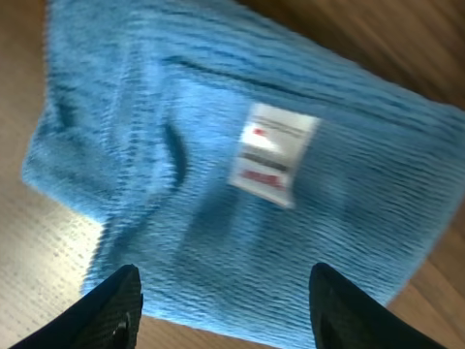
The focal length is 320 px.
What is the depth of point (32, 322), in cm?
18.6
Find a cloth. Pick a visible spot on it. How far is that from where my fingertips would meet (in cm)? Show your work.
Where the fingertips would meet: at (220, 288), depth ≈ 9.5 cm
Cloth: at (231, 267), depth ≈ 12.5 cm
Ahead = object depth - fingertip depth = 12.5 - 9.5 = 3.0 cm
Right of the fingertips ≈ 0.4 cm
Down from the fingertips ≈ 0.3 cm
Total distance = √(ahead² + right² + down²) = √(3.0² + 0.4² + 0.3²) = 3.0 cm
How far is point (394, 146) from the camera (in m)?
0.115
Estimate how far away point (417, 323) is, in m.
0.163
